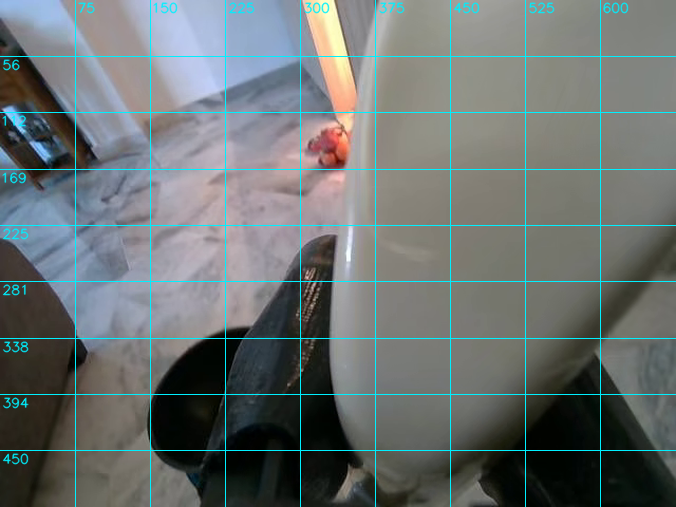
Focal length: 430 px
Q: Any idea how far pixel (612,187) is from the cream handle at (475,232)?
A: 0.7 inches
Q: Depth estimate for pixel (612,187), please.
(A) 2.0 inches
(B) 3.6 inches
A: A
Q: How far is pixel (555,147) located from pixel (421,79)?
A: 0.8 inches
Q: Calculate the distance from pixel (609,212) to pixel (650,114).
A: 0.5 inches
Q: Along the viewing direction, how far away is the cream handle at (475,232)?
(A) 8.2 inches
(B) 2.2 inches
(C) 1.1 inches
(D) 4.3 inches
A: B
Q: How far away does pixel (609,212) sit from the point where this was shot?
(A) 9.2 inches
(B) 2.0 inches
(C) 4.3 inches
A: B
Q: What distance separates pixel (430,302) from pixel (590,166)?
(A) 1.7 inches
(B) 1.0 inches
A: B
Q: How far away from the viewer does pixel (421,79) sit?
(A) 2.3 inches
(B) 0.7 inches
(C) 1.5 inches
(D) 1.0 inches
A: A
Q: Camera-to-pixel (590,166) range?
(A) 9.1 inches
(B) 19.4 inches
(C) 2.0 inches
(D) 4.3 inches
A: C
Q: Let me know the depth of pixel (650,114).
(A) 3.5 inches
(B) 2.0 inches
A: B
